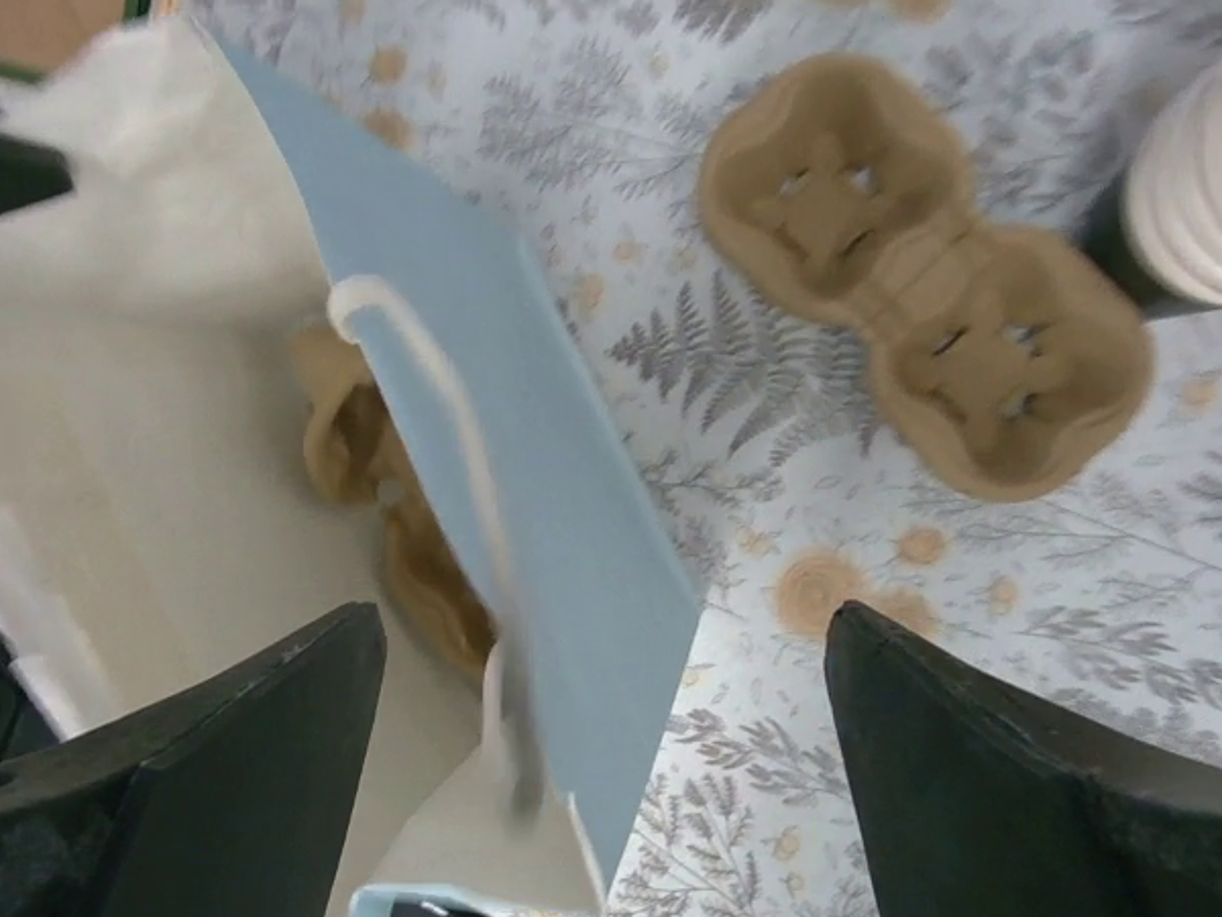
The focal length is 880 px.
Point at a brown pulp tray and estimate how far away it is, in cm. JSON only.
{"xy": [1013, 355], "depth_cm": 41.5}
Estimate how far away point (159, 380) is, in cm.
28.7
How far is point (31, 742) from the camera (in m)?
0.504
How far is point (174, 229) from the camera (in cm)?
25.3
